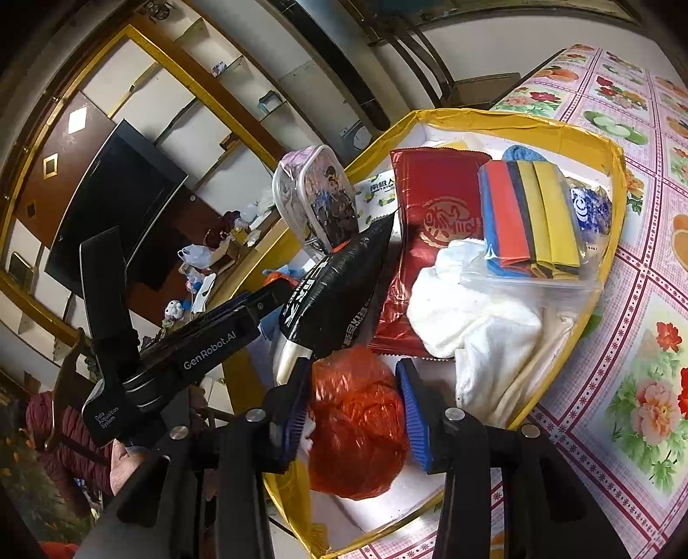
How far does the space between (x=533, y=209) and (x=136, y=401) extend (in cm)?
21.3

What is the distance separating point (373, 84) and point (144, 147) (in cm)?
155.3

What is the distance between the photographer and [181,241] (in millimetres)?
1614

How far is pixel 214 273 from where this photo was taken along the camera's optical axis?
63.12 inches

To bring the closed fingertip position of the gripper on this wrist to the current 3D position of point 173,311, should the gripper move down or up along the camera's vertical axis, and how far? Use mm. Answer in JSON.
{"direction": "down", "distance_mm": 84}

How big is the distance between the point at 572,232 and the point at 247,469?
5.77 inches

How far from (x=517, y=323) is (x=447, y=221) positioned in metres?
0.075

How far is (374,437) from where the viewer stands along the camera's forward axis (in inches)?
3.33

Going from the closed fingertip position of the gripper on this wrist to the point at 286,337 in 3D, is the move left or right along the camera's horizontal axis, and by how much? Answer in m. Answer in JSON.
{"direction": "left", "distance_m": 0.036}

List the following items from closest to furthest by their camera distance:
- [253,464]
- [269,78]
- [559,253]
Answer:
[253,464]
[559,253]
[269,78]

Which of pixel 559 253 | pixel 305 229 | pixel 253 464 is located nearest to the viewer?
pixel 253 464

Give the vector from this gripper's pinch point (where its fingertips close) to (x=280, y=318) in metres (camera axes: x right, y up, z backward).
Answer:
(-0.043, 0.022, -0.024)

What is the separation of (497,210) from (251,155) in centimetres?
193.0

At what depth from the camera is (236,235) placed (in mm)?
1581

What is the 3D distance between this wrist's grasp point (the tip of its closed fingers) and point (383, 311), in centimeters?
3.6

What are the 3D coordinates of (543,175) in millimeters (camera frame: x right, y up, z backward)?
(106, 66, -106)

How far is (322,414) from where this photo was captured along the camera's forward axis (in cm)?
9.0

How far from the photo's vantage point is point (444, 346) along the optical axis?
0.111 m

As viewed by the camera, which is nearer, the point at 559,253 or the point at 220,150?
the point at 559,253

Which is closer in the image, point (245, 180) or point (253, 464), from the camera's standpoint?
point (253, 464)

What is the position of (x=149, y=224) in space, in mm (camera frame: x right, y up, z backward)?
(-1377, 485, -1388)

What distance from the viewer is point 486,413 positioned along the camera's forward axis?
92mm

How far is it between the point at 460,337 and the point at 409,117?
251mm

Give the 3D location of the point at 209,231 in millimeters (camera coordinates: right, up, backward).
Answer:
(-1011, 454, -1669)

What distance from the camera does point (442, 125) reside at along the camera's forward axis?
228 millimetres

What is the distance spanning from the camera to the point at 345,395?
0.094 metres

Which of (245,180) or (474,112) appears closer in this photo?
(474,112)
